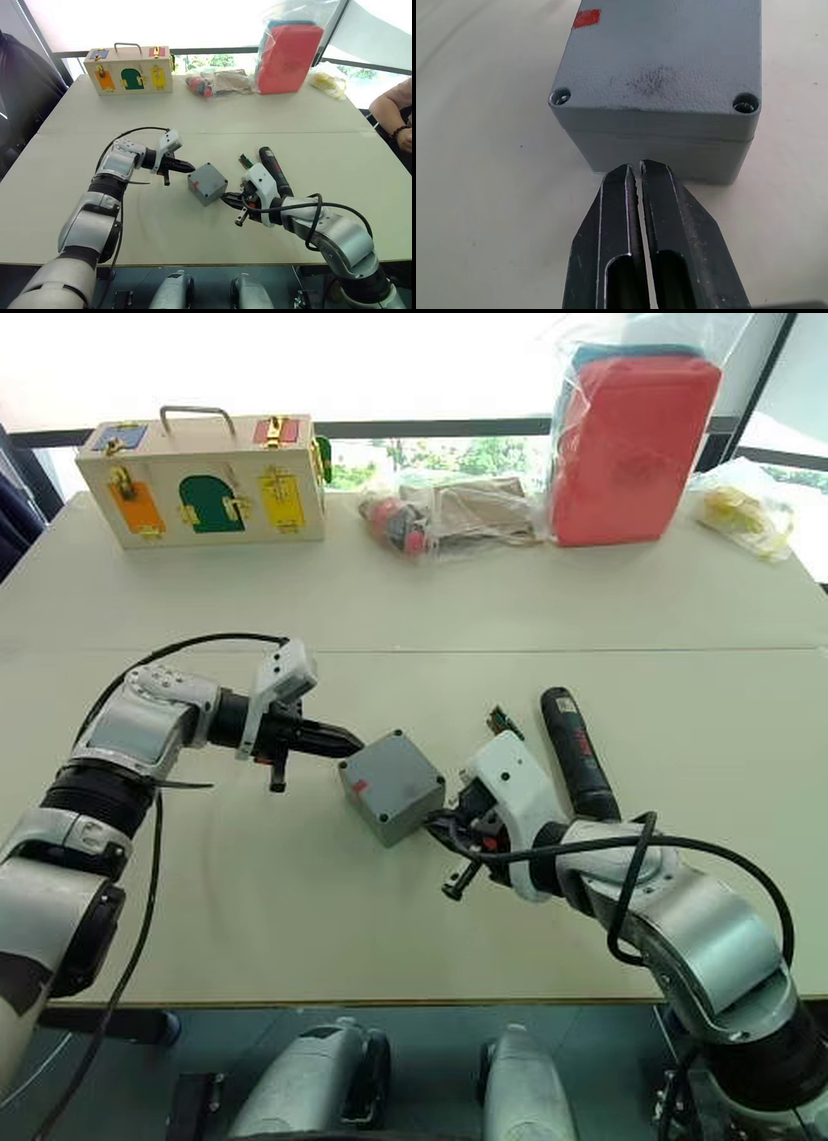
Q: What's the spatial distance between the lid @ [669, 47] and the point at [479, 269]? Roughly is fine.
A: 12 cm.
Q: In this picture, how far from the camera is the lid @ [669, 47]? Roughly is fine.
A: 10 cm.
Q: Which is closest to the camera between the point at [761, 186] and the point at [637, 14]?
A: The point at [637, 14].
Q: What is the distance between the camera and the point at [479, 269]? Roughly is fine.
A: 14 cm.
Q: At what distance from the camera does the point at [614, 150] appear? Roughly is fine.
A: 11 cm.
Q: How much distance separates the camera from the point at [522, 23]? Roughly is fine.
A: 20 cm.
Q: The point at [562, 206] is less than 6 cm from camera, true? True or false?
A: False.
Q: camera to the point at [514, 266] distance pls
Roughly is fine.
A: 13 cm.
